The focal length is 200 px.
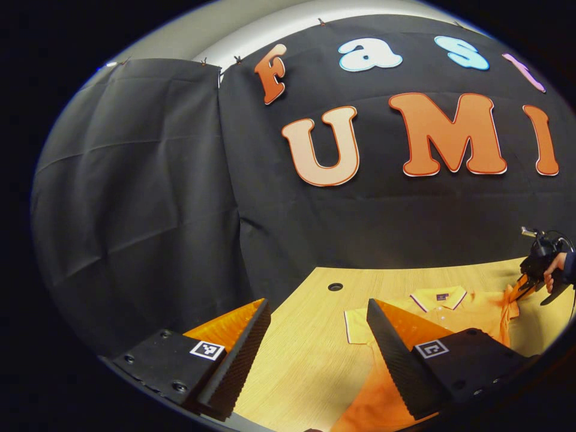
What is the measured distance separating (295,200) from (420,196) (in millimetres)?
496

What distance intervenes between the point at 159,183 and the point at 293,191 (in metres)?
0.563

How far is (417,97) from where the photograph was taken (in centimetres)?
39.9

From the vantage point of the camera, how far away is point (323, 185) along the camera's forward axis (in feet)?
2.357

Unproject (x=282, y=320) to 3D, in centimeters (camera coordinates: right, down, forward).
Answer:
(-3.0, 37.1, 52.6)

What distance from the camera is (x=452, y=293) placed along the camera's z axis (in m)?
0.378

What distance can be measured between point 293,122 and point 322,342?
85.7 cm

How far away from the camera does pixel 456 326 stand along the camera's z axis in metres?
0.255

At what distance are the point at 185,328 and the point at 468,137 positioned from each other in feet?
4.264

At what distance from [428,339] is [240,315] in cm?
12.5

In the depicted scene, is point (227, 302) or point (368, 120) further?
point (227, 302)

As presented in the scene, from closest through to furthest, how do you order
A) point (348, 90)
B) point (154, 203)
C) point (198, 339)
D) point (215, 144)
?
1. point (198, 339)
2. point (348, 90)
3. point (154, 203)
4. point (215, 144)

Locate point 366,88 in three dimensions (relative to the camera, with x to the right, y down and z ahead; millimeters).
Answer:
(251, -514, 489)

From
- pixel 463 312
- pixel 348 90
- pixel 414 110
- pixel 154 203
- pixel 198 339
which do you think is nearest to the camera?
pixel 198 339

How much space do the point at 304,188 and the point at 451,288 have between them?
0.696 metres

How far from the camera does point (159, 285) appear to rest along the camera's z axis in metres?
0.563

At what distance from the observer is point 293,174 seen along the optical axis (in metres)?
0.774

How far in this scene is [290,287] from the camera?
872 millimetres

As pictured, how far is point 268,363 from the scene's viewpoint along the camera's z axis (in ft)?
1.125

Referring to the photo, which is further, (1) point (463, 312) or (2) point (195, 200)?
(2) point (195, 200)

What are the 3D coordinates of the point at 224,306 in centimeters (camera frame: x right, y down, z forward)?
(-29.5, 44.6, 72.9)

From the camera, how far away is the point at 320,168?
70.0cm

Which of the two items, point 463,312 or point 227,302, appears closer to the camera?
point 463,312
